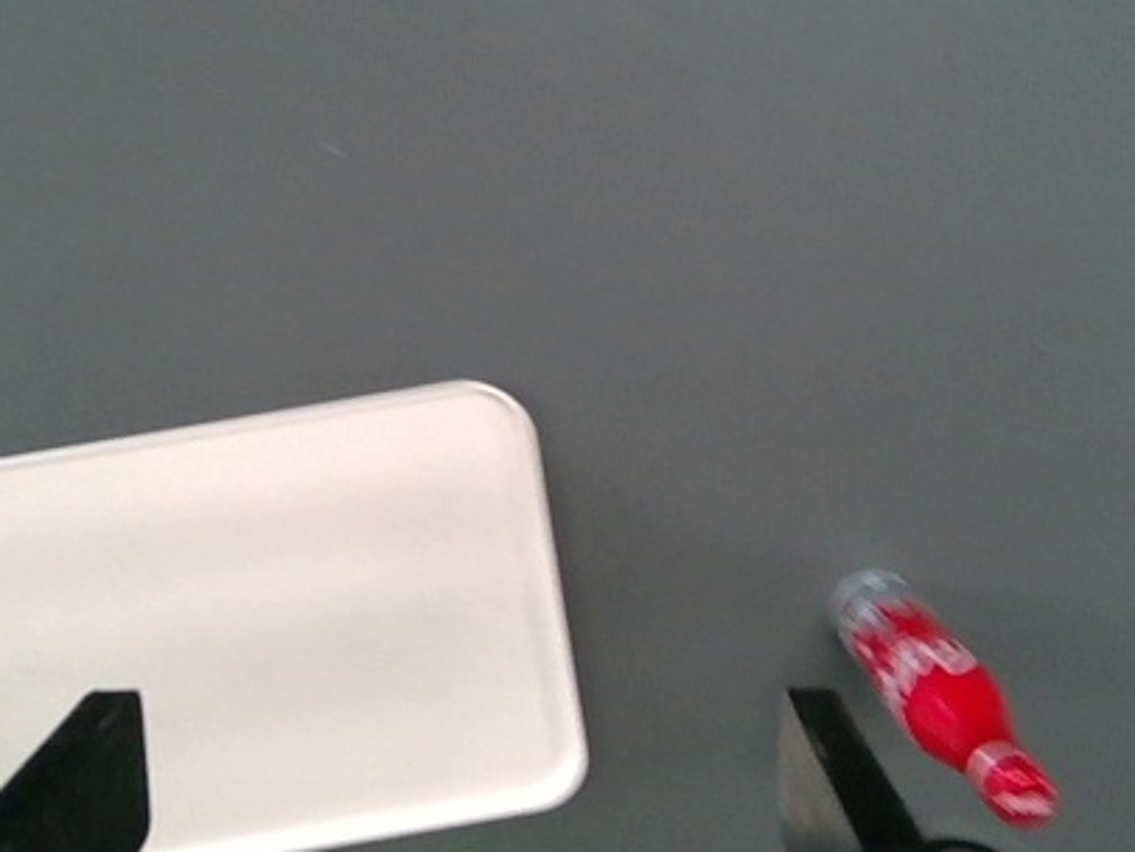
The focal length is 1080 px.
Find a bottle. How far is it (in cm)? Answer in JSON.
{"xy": [934, 685], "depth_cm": 54.7}
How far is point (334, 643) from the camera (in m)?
0.62
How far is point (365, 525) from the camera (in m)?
0.61
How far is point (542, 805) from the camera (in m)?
0.65
